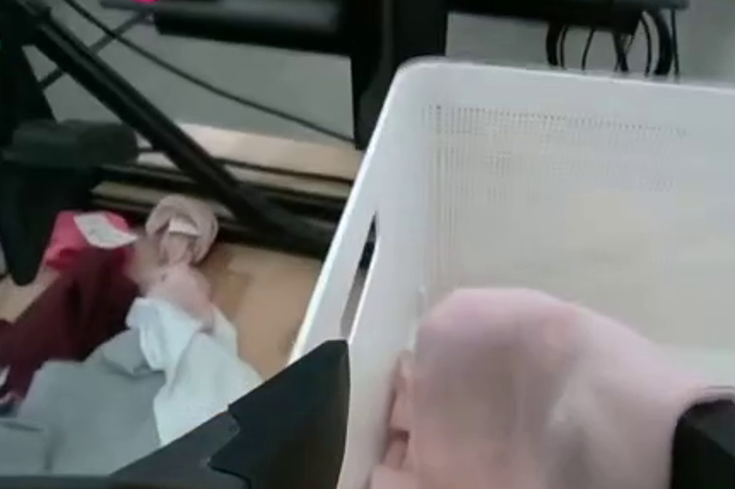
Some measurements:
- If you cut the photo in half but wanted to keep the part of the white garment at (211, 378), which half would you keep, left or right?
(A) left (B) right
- A
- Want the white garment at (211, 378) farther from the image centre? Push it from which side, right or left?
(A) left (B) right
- B
